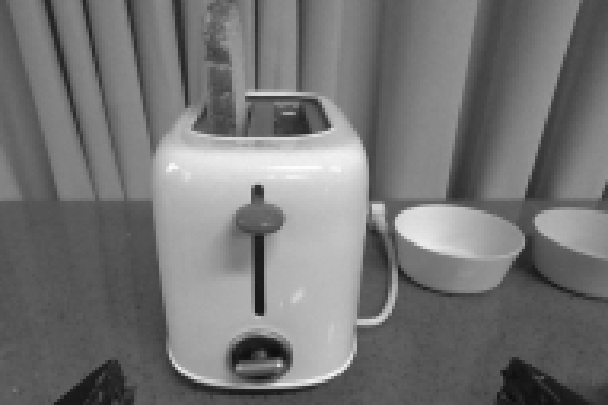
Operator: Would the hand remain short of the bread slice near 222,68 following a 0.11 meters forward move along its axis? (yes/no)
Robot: Yes
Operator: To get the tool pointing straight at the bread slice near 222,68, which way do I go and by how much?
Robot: Left 0.035 meters, then up 0.037 meters
